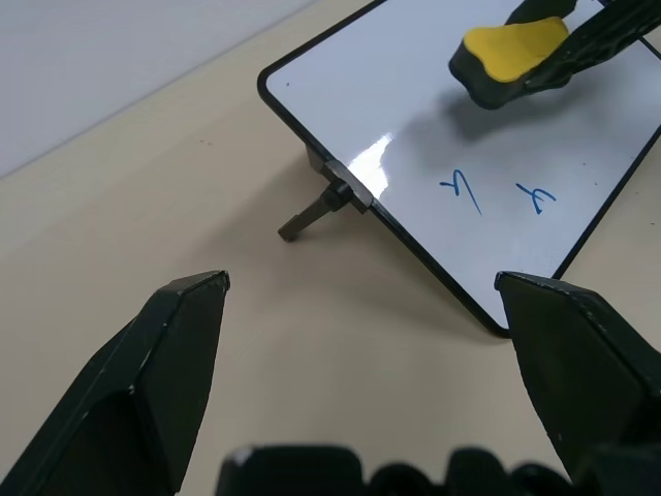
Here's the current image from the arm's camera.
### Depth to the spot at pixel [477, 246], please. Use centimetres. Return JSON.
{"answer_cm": 23}

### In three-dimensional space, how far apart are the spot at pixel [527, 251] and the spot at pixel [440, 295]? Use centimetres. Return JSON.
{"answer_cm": 6}

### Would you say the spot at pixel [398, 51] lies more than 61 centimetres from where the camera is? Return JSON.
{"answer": false}

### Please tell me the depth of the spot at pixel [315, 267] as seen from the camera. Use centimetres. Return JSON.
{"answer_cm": 28}

